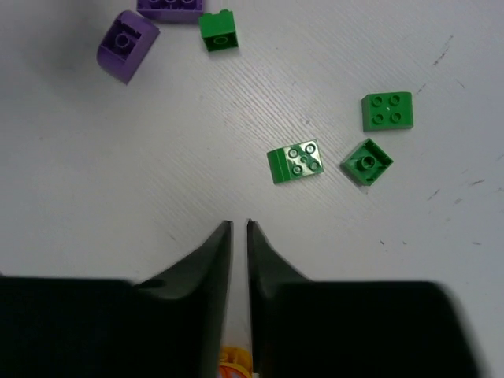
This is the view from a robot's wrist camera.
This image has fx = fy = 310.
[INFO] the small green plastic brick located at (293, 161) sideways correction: right 1.7 inches
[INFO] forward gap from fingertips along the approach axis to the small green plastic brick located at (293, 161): 4.9 inches
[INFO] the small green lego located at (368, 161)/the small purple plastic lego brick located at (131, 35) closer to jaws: the small green lego
